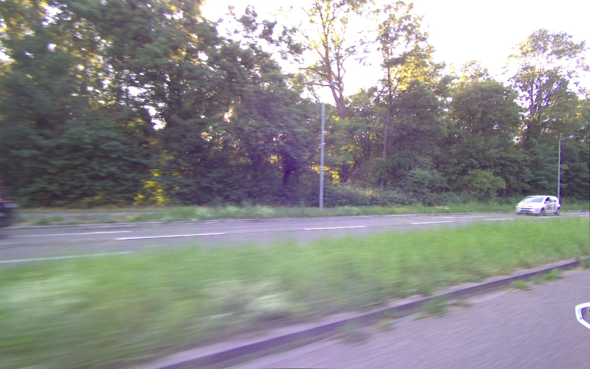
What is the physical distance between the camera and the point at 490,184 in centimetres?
3334

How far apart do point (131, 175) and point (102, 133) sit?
2.69 metres

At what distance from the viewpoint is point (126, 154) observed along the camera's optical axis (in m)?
16.5

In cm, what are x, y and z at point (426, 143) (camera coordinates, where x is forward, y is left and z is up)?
(3251, -1385, 449)

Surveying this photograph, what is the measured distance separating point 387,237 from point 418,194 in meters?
24.3

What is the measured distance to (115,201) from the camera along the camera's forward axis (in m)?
16.3

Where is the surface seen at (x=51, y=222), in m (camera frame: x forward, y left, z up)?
(10.72, 8.70, -1.22)

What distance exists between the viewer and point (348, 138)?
33.8m

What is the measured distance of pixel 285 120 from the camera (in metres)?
17.2

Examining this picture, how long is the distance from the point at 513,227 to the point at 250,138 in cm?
1298

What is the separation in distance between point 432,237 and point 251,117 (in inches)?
520

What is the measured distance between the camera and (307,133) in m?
19.1

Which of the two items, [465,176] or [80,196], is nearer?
[80,196]

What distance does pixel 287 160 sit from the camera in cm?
1977

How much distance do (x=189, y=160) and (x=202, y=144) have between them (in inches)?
48.3

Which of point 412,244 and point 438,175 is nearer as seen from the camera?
point 412,244

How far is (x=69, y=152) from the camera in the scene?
1455cm

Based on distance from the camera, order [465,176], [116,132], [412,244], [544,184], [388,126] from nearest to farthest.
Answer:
[412,244] → [116,132] → [388,126] → [465,176] → [544,184]

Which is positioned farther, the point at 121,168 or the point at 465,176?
the point at 465,176

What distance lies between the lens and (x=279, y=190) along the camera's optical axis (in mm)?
21368

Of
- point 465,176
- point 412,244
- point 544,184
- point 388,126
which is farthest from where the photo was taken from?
point 544,184

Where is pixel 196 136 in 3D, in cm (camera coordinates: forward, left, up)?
(1760, 587, 282)

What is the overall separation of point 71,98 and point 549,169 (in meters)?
49.4
